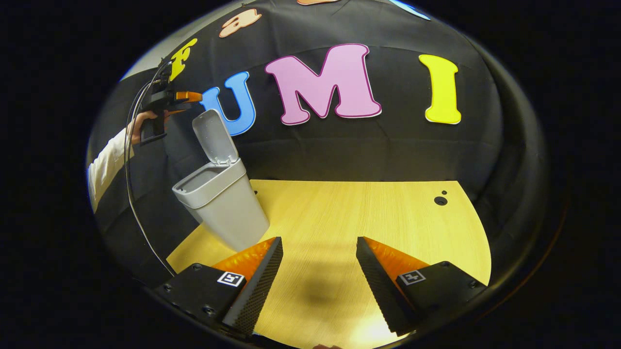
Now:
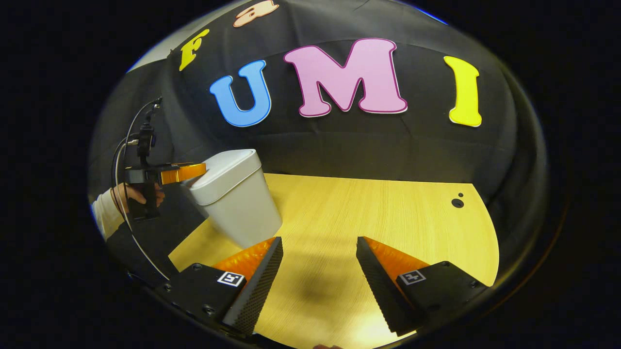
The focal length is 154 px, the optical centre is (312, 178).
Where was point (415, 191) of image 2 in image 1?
[397, 190]
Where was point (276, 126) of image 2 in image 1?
[261, 134]
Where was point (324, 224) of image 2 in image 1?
[308, 225]
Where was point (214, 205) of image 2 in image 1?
[205, 208]
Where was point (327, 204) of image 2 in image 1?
[311, 206]
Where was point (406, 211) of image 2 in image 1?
[387, 210]
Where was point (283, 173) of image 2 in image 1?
[270, 178]
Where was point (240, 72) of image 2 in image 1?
[226, 84]
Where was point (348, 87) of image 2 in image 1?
[324, 94]
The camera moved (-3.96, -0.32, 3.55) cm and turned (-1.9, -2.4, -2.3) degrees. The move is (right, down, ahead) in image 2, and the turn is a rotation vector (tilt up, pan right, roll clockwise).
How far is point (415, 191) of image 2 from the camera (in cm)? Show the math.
Match in image 1: (397, 190)
Lens distortion: too large to triangulate
Estimated depth ≈ 51.7 cm
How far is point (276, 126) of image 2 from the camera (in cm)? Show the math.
Match in image 1: (261, 134)
Lens distortion: too large to triangulate
Estimated depth ≈ 57.1 cm
